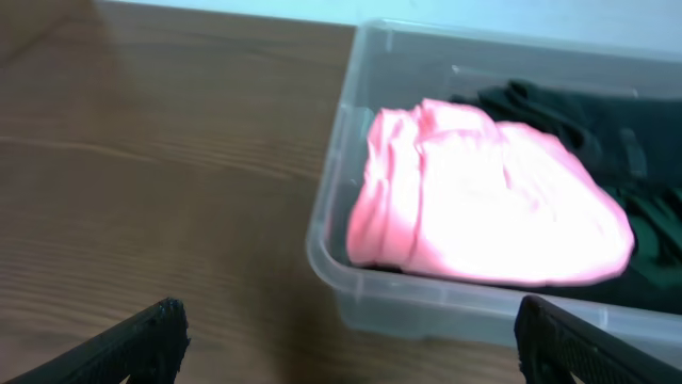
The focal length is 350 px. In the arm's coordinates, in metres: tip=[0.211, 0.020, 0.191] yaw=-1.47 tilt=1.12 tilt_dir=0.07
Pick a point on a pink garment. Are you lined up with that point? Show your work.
Pink garment: at (490, 208)
Going straight down, the gripper lands: below the image
Gap right in the image ≈ 0.099 m
Gap up in the image ≈ 0.097 m
Image right, in the arm's axes = (cos(yaw), sin(yaw)) = (cos(-1.47), sin(-1.47)) = (0.101, -0.995)
Image up, in the arm's axes = (-sin(yaw), cos(yaw)) = (0.995, 0.101)
Move = gap right × image right + gap up × image up = 0.099 × (0.101, -0.995) + 0.097 × (0.995, 0.101) = (0.107, -0.089) m
New position = tip + move = (0.211, 0.020) + (0.107, -0.089) = (0.318, -0.069) m
Length of the move = √(0.107² + (-0.089)²) = 0.139 m
Lined up (within 0.02 m)? 0.139 ≥ 0.02, so no
